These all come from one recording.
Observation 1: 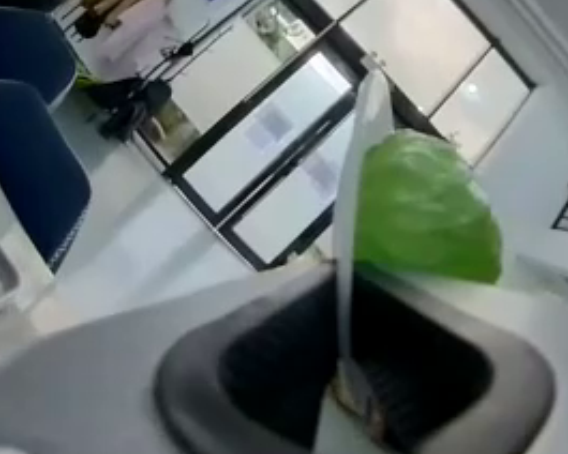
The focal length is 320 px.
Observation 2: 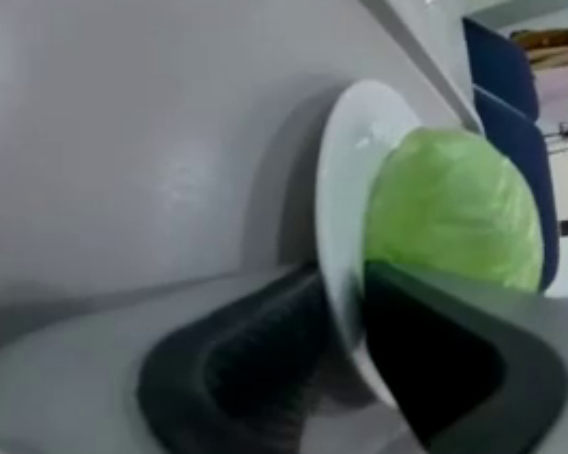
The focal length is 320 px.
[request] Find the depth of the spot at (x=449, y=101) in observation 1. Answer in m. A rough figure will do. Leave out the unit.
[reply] 3.8
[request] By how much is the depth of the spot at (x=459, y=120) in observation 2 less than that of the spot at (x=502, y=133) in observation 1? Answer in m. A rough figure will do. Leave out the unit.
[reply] 3.5
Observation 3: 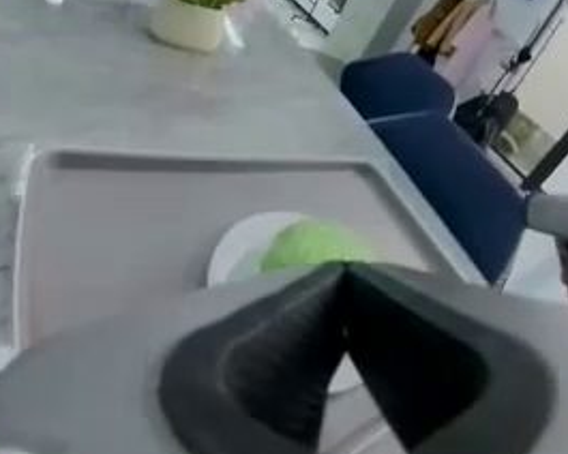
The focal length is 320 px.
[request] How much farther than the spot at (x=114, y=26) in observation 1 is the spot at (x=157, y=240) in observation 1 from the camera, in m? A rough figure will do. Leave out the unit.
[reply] 1.1
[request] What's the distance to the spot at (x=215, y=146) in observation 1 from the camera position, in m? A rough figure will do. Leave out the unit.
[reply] 3.8
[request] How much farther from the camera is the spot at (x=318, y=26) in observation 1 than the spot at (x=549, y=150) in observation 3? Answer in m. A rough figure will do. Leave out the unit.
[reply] 0.8
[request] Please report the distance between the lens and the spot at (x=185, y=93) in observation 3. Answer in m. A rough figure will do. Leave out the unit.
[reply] 0.4
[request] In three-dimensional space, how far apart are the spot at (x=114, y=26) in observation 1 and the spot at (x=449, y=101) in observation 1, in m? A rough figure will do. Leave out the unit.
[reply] 4.2
